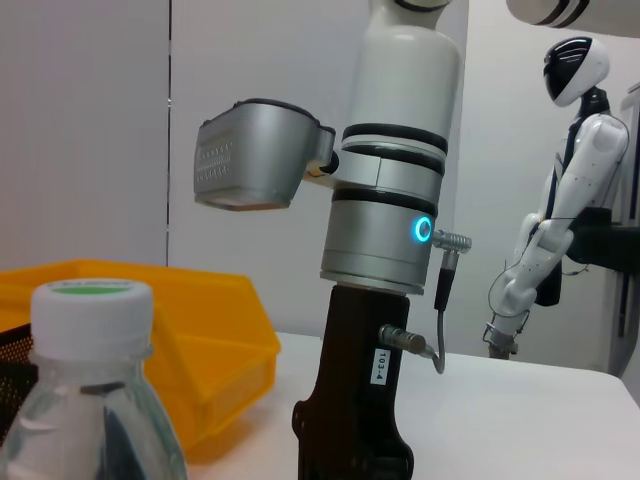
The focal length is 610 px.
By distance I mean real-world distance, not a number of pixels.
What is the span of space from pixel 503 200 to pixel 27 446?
2441mm

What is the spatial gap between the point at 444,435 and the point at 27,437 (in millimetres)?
408

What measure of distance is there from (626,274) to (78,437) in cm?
184.7

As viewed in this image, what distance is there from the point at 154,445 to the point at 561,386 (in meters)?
0.567

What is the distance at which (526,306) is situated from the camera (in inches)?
70.80

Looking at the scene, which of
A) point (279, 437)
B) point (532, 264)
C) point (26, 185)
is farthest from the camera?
point (532, 264)

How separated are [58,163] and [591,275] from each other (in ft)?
7.076

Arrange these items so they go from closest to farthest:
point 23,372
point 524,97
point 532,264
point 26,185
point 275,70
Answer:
point 23,372 → point 26,185 → point 275,70 → point 532,264 → point 524,97

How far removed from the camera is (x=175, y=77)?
0.827m

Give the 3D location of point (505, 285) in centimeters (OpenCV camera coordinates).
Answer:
(57.8, 12.8, 184.2)

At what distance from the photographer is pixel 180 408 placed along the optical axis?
0.415 m

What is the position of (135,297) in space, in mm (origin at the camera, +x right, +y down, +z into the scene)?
(-48, 15, 166)

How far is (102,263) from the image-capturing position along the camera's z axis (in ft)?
1.896

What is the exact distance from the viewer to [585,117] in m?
1.809

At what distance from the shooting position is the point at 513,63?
7.840 ft

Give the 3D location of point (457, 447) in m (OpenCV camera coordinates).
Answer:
(0.114, 0.162, 0.486)

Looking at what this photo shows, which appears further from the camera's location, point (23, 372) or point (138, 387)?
point (23, 372)

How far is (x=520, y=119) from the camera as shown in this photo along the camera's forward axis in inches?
94.57

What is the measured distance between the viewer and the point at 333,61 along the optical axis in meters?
0.783

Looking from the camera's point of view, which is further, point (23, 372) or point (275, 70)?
point (275, 70)

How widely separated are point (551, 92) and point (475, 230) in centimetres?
74.6

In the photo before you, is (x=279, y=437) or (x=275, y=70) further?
(x=275, y=70)

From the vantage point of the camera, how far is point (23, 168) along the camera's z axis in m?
0.589
